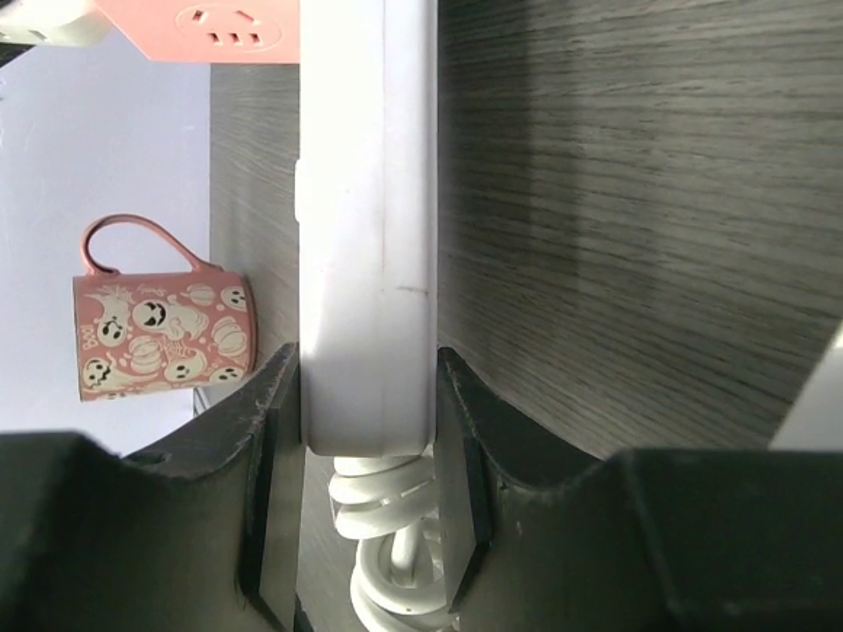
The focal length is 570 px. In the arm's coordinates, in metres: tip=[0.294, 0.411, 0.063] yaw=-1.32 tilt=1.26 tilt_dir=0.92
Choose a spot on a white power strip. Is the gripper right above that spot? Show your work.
White power strip: at (51, 12)
Where the gripper would land: (510, 353)
Error right in the picture: about -0.060 m
Error up in the picture: about 0.099 m
Picture right, in the arm's axes = (cos(yaw), sin(yaw)) = (cos(-1.32), sin(-1.32)) = (0.248, -0.969)
Picture up, in the arm's axes = (-sin(yaw), cos(yaw)) = (0.969, 0.248)
Move = error right * picture right + error up * picture up = -0.060 * (0.248, -0.969) + 0.099 * (0.969, 0.248) = (0.081, 0.083) m
Target = tip + move = (0.294, 0.411) + (0.081, 0.083) = (0.375, 0.494) m
Distance to move = sqrt(0.081^2 + 0.083^2) = 0.116 m
Lined up (within 0.02 m)? 0.116 >= 0.02, so no
